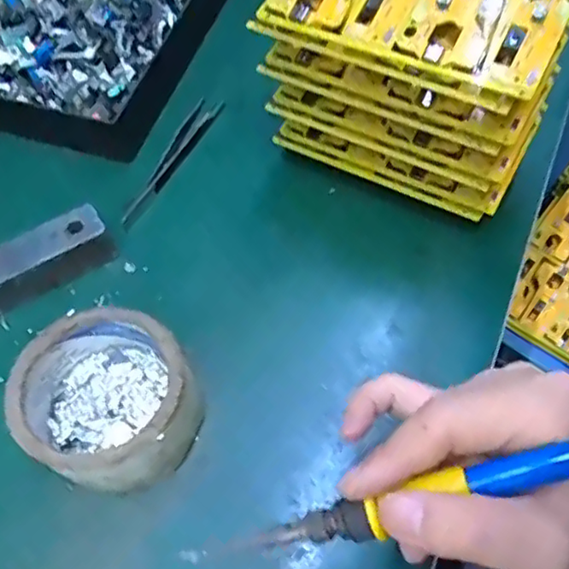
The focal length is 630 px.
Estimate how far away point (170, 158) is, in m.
0.402
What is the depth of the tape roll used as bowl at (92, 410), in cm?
32.1
